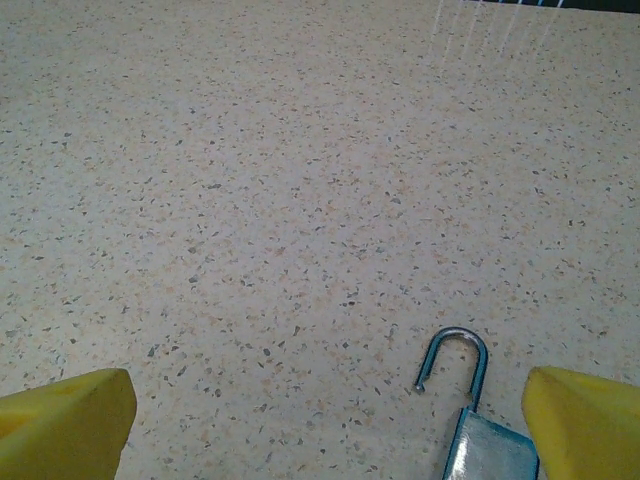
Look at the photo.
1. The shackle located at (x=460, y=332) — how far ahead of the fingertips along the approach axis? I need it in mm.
roughly 67 millimetres
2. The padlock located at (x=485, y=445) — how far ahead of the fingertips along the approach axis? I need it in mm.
roughly 28 millimetres
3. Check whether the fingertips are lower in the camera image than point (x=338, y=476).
no
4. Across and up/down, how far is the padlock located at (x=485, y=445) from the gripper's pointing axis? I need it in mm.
right 59 millimetres, down 58 millimetres
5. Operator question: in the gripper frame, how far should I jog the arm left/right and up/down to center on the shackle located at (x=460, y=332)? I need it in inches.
right 2.3 inches, down 1.5 inches
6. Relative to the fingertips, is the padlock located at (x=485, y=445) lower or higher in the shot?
lower
